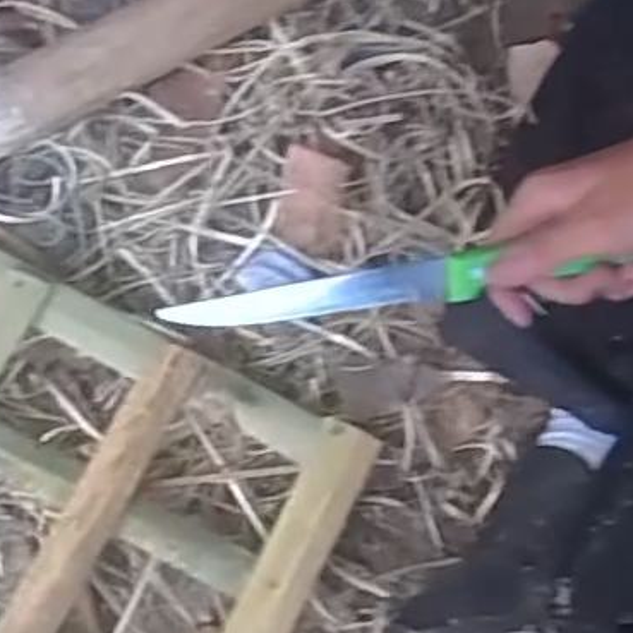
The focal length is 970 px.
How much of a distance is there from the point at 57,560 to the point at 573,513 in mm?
266

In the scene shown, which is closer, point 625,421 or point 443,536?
point 625,421

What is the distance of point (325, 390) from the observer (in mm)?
565

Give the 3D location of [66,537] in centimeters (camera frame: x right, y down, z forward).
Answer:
(-13.1, 11.6, 49.9)

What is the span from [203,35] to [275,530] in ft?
0.99

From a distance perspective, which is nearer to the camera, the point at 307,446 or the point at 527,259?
the point at 527,259

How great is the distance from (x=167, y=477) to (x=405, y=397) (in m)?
0.14

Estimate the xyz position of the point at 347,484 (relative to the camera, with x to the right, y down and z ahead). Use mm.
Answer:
(17, 93, 533)

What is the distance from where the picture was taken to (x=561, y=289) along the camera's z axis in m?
0.49

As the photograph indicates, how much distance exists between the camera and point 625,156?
0.46m

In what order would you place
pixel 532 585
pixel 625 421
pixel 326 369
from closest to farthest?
pixel 532 585, pixel 625 421, pixel 326 369

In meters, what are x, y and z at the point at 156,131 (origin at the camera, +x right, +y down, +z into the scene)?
(-0.100, -0.115, 0.614)

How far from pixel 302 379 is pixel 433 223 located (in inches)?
4.95

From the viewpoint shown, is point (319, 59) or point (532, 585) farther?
point (319, 59)

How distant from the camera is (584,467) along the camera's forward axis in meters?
0.51

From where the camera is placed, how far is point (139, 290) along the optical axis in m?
0.58

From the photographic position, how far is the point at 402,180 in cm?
60.2

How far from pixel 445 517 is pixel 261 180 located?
0.23 meters

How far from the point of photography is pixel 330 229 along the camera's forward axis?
585mm

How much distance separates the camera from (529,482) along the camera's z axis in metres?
0.53

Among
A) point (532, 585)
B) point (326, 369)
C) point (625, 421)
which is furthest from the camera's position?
point (326, 369)

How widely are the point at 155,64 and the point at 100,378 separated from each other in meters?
0.19

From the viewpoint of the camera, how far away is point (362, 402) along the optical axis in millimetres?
557
